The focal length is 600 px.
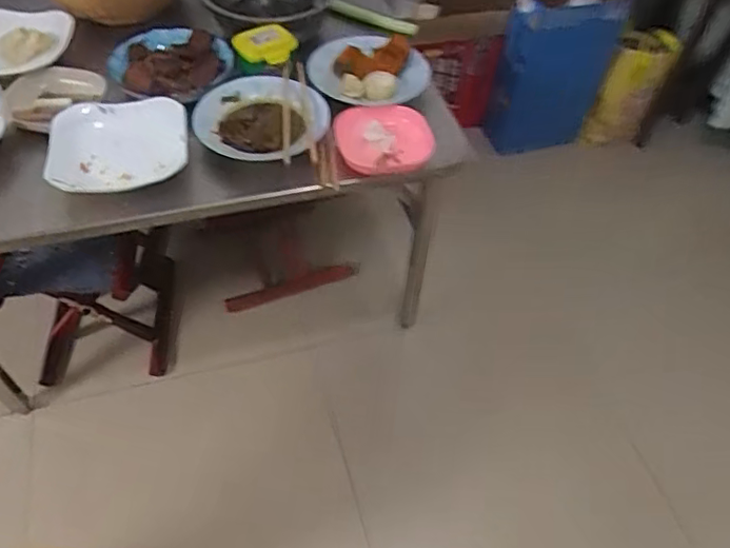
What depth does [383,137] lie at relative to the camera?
935 millimetres

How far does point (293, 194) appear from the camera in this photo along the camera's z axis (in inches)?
34.64

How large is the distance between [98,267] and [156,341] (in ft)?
0.89

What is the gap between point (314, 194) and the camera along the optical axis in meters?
0.90

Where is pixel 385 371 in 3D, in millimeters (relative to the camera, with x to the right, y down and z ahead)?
(48, 239, 1464)

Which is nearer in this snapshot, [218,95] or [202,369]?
[218,95]

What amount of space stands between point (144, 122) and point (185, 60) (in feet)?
0.65

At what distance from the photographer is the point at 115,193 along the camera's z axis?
85.3 centimetres

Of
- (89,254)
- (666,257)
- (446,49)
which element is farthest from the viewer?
(666,257)

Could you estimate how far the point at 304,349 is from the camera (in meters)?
1.45

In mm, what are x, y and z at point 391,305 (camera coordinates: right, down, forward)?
(65, 78, 1491)

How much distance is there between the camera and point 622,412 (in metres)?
1.91

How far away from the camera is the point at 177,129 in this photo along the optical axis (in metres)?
0.91

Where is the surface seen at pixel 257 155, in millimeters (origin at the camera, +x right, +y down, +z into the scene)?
(-158, -173, 879)

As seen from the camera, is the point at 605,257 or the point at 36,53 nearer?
the point at 36,53

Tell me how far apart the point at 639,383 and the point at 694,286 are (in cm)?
35.4

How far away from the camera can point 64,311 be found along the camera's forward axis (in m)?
1.39

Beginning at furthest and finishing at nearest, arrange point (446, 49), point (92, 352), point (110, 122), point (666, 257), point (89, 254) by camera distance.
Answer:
point (666, 257) → point (446, 49) → point (92, 352) → point (89, 254) → point (110, 122)

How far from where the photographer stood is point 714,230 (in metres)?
1.81

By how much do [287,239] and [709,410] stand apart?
1332mm

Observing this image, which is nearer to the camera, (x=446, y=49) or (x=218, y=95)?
(x=218, y=95)

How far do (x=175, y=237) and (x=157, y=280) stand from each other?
4.61 inches

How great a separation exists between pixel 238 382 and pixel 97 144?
0.71 meters
